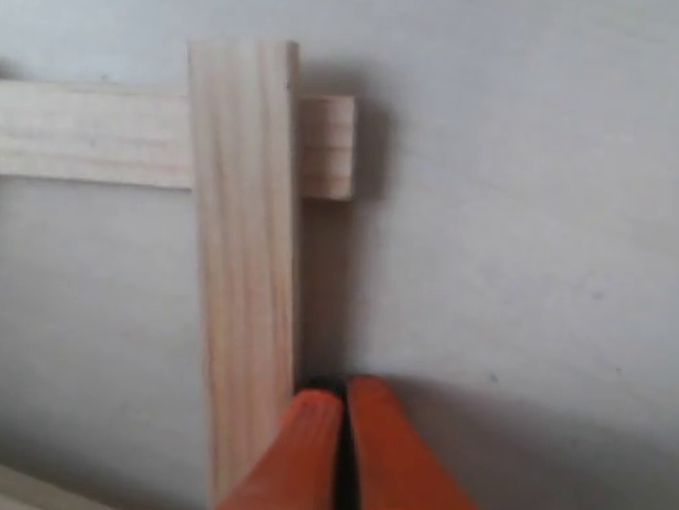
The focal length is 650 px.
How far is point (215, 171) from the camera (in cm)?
10.3
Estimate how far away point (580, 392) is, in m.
0.12
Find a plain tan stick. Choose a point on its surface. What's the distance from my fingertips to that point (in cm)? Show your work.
Where the fingertips would meet: pixel (346, 424), depth ≈ 12.0 cm
Plain tan stick: pixel (241, 78), depth ≈ 9.9 cm
Ahead = object depth - fingertip depth = 9.9 - 12.0 = -2.1 cm
Right of the fingertips ≈ -1.6 cm
Down from the fingertips ≈ -5.8 cm
Straight-line distance = sqrt(ahead^2 + right^2 + down^2) = sqrt((-2.1)^2 + (-1.6)^2 + (-5.8)^2) = 6.4 cm
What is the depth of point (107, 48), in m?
0.12
